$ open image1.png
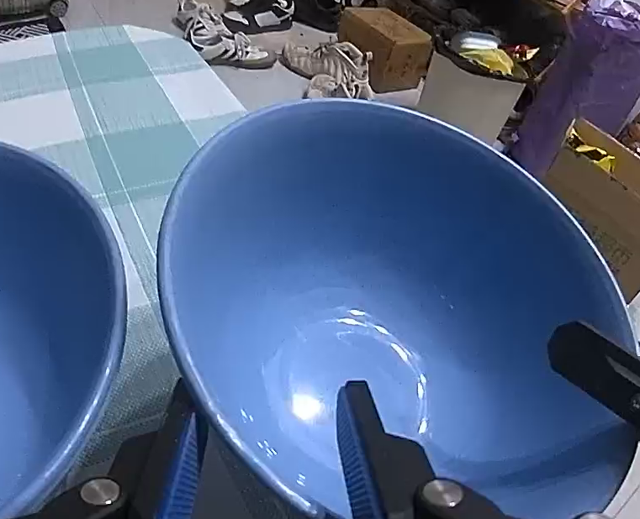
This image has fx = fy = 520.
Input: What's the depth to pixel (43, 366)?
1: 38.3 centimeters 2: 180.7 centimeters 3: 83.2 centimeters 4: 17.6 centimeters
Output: 4
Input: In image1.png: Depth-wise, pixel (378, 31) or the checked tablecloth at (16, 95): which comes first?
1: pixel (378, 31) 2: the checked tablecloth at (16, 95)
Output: 2
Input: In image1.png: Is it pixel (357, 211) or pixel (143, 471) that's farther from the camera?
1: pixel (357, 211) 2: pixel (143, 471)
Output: 1
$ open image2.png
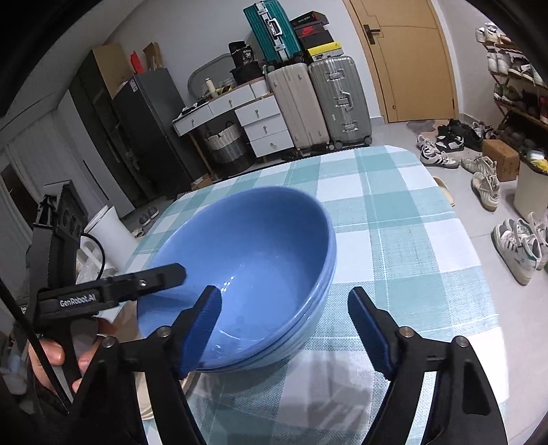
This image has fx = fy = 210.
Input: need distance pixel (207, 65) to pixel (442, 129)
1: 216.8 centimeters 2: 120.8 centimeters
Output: 1
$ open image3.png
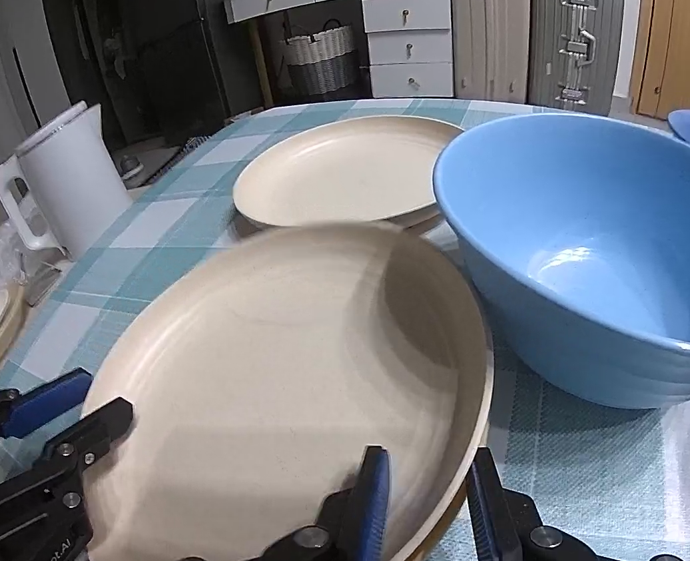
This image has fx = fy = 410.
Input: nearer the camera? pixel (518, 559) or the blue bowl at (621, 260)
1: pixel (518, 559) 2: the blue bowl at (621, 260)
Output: 1
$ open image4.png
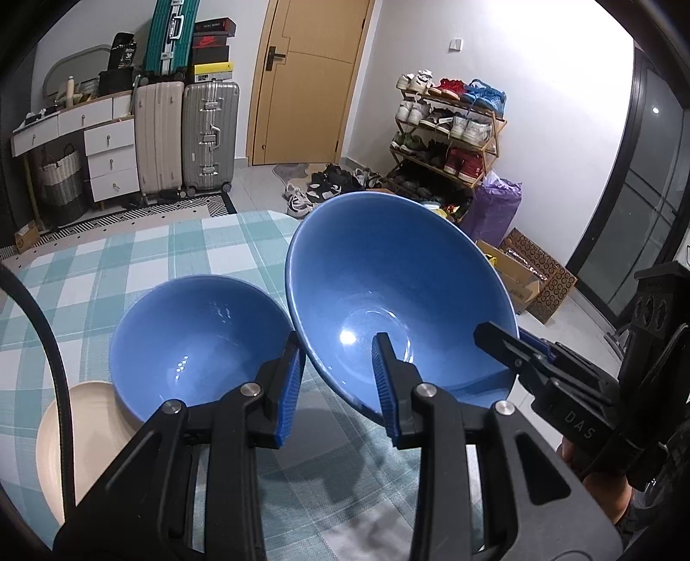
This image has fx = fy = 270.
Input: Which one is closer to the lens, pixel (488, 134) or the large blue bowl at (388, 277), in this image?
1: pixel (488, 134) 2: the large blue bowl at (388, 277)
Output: 2
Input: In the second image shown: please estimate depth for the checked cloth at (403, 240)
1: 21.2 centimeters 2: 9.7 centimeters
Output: 1
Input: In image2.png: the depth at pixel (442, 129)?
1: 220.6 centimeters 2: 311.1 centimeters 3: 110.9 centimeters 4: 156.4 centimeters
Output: 3
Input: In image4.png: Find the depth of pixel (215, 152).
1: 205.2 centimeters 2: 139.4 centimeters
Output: 2
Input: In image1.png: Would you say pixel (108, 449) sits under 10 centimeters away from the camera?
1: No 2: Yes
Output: 1
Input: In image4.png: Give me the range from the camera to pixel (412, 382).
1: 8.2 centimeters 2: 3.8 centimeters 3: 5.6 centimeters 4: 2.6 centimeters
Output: 1
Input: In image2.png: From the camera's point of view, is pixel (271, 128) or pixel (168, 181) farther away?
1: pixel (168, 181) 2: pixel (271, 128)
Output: 1
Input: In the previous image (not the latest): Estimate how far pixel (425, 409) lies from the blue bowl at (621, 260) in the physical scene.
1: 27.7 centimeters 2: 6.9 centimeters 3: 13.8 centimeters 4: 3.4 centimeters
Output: 3
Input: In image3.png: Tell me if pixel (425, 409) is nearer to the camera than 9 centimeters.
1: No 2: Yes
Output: 1
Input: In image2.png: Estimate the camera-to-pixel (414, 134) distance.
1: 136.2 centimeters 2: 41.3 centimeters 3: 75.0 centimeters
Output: 1
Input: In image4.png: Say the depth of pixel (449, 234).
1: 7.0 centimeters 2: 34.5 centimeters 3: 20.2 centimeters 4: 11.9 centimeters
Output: 3
